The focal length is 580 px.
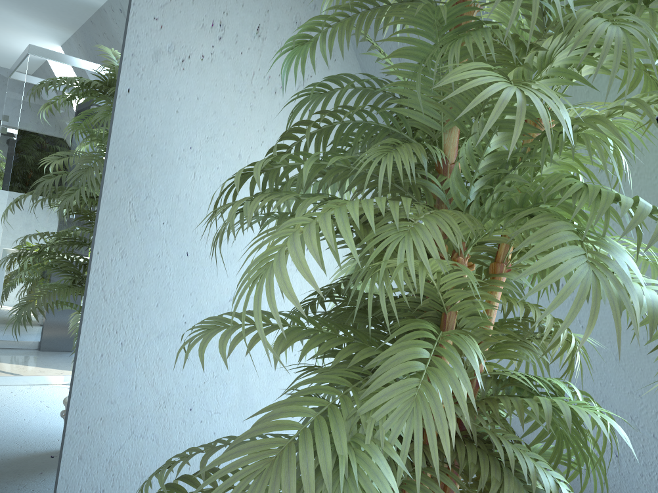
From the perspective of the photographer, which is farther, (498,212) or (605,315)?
(605,315)

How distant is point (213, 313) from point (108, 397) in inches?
16.3

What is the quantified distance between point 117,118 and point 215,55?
0.39 m

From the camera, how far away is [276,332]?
210 cm

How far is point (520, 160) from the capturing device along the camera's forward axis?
1.05 meters

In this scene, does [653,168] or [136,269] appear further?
[136,269]

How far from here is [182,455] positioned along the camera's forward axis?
1047 millimetres

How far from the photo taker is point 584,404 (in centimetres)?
98

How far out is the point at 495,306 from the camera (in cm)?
101

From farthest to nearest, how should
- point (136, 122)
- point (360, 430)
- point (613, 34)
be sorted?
point (136, 122) > point (360, 430) > point (613, 34)

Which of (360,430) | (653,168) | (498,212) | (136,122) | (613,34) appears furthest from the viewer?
(136,122)

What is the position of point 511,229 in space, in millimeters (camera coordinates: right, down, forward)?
(302, -28, 967)

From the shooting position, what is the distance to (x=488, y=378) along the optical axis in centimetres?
108

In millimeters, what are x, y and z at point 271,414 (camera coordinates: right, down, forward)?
(-75, 220, 764)

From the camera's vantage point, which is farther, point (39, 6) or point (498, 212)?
point (39, 6)

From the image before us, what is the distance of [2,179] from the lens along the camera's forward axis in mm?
1575

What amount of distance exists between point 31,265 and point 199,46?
83cm

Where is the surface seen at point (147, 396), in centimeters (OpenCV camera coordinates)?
(-58, 48, 184)

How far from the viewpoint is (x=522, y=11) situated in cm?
113

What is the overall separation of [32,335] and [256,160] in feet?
2.87

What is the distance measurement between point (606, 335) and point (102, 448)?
166 cm

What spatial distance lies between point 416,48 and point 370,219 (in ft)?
1.20
